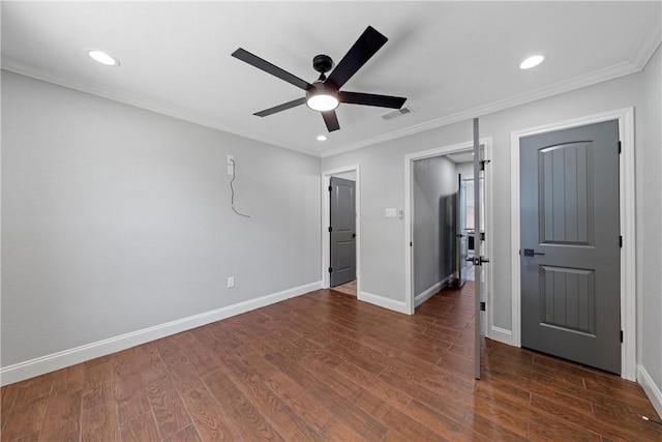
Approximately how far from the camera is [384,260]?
11.8 feet

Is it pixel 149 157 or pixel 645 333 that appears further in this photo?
pixel 149 157

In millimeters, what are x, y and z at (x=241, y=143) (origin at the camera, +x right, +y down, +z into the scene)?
(-1278, -1108, 3332)

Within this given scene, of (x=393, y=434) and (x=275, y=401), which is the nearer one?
(x=393, y=434)

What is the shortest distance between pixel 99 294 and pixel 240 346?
1.45m

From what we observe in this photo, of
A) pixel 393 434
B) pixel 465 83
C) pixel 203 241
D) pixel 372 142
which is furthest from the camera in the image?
pixel 372 142

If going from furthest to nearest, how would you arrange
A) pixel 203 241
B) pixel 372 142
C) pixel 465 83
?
pixel 372 142, pixel 203 241, pixel 465 83

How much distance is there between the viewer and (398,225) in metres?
3.43

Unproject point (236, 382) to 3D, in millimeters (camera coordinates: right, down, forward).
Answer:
(-782, 1334, 1929)

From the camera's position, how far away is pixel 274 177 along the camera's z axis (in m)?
3.74

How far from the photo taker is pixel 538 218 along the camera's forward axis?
7.60ft

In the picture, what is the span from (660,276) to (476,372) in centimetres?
142

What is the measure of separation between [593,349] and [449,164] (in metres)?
3.66

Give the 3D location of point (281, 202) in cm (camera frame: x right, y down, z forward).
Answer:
(-81, -31, 385)

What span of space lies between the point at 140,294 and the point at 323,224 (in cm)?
285

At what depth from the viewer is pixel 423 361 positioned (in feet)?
7.16

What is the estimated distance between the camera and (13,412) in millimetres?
1614

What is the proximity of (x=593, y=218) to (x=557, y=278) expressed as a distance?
0.62 metres

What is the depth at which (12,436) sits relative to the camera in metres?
1.44

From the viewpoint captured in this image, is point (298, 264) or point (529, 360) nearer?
point (529, 360)

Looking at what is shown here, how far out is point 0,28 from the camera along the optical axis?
1.55 m

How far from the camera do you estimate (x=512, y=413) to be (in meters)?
1.59

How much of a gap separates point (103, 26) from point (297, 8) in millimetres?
1305
